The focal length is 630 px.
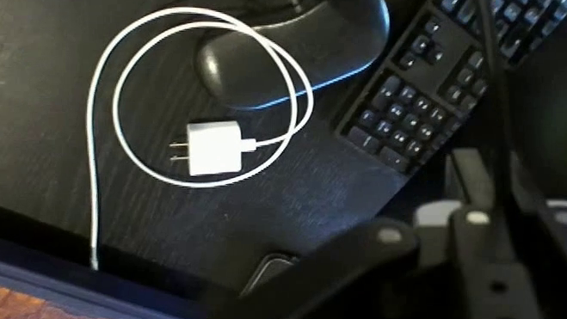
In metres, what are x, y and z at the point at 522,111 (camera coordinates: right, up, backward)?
(0.221, 0.044, -0.559)

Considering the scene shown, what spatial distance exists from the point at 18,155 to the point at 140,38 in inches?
5.46

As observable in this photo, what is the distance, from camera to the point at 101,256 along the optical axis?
609 millimetres

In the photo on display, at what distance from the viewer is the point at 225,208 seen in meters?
0.617

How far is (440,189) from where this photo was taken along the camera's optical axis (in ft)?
1.995

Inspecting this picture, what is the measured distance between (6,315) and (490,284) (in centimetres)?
53.0

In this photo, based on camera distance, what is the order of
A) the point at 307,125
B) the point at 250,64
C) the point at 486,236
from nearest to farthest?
the point at 486,236 → the point at 250,64 → the point at 307,125

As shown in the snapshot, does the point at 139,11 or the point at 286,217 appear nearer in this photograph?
the point at 139,11

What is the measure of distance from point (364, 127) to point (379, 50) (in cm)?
7.9

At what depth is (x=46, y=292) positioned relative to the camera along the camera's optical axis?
0.551m

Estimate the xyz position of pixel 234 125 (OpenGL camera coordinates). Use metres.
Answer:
(-0.041, 0.030, -0.562)

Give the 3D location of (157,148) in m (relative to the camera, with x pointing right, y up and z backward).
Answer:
(-0.108, 0.010, -0.577)

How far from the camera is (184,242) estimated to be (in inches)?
24.47

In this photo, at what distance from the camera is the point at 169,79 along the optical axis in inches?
21.84

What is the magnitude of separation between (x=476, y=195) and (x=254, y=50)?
0.393 meters

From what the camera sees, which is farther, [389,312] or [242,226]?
[242,226]

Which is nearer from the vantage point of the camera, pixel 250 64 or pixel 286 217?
pixel 250 64

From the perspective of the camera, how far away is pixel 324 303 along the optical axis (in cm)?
10.3

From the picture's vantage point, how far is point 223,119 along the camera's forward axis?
0.578 meters

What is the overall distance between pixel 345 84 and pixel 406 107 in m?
0.061

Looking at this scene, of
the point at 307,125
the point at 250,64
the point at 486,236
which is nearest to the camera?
the point at 486,236

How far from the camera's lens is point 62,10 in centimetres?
51.6

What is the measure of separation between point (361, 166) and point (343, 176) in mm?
21
